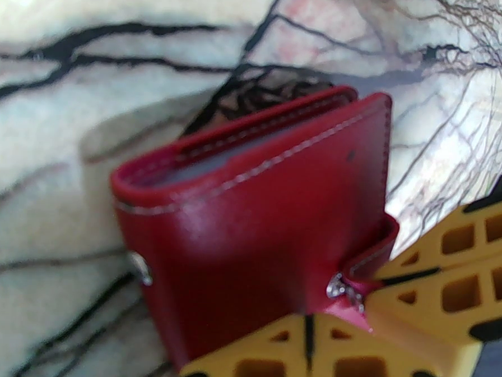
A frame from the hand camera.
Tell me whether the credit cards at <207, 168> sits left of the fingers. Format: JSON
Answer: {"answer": true}
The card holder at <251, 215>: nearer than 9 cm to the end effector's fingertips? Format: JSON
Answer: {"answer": true}
